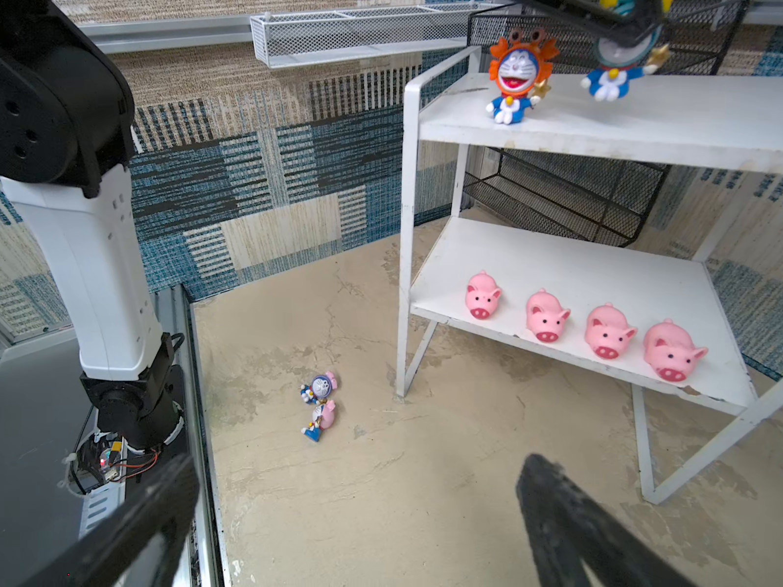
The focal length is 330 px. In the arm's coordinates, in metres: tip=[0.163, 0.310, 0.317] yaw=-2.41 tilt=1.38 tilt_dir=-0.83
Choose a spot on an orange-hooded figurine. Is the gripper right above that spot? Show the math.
Orange-hooded figurine: pixel (513, 76)
Spot straight below the gripper: below the image
Error right in the image ≈ 0.106 m
Error up in the image ≈ 0.205 m
Image right, in the arm's axes = (cos(yaw), sin(yaw)) = (cos(-2.41), sin(-2.41)) = (-0.744, -0.668)
Image up, in the arm's axes = (-sin(yaw), cos(yaw)) = (0.668, -0.744)
Move = error right × image right + error up × image up = 0.106 × (-0.744, -0.668) + 0.205 × (0.668, -0.744) = (0.058, -0.223) m
Goal = tip + move = (0.163, 0.310) + (0.058, -0.223) = (0.221, 0.087) m
Distance to move = √(0.058² + (-0.223)²) = 0.230 m
Lined up (within 0.02 m)? 0.230 ≥ 0.02, so no
